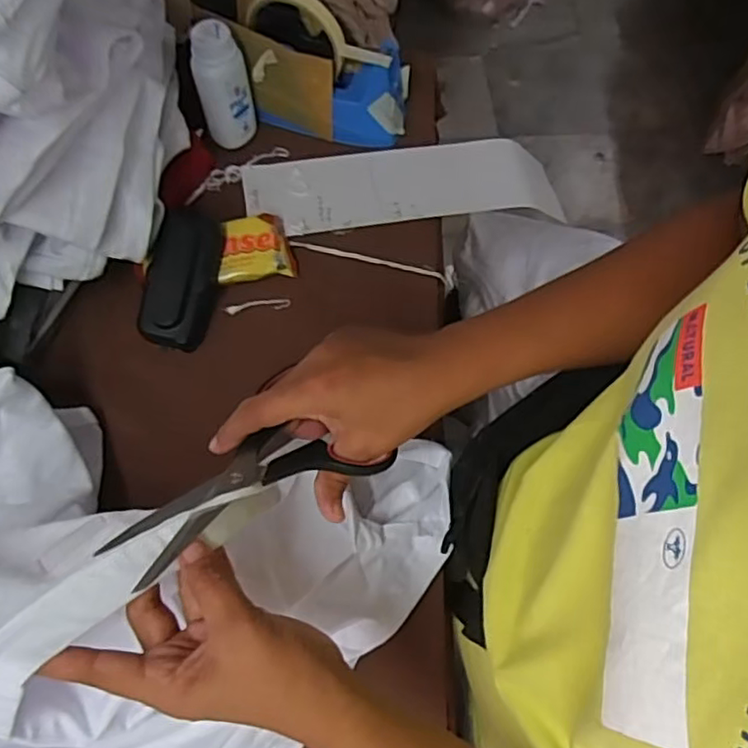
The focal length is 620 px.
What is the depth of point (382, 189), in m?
0.579
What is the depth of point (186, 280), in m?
0.502
